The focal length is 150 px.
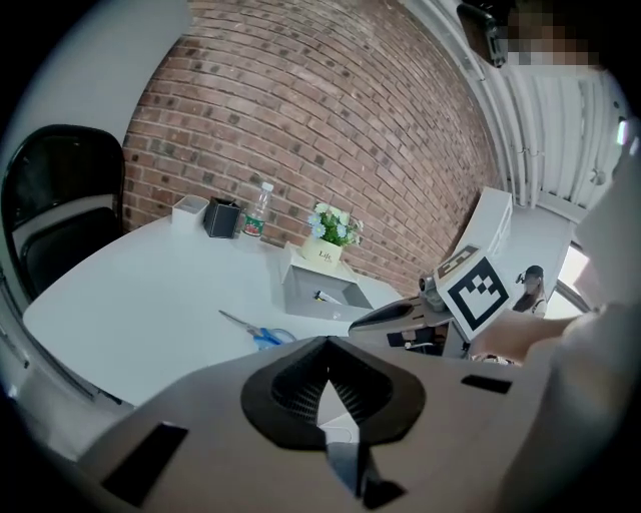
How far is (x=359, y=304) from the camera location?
1.473ft

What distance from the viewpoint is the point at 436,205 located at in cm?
86.3

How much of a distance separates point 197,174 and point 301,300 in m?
0.600

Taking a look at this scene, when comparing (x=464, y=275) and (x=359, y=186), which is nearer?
(x=464, y=275)

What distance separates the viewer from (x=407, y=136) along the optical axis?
1.953 ft

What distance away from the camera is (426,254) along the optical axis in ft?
3.447

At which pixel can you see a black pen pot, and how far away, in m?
(221,217), 0.429 m

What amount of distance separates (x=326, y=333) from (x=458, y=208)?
4.573ft

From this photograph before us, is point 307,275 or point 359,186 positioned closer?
point 307,275

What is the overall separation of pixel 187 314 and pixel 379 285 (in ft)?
2.853

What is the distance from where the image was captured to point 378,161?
0.623 meters

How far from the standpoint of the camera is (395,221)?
812mm

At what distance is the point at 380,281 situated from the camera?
3.116 feet

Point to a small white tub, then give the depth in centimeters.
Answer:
(187, 209), 40.4 centimeters

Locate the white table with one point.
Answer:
(151,302)

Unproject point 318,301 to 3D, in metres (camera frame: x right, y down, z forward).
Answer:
(-0.009, 0.091, 0.320)

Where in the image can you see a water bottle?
(255,211)

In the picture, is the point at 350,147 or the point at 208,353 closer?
the point at 208,353

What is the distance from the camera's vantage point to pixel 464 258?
0.415ft

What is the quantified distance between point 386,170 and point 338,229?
51.5 centimetres

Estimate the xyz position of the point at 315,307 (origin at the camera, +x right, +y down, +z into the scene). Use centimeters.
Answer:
(-1.6, 10.7, 32.8)
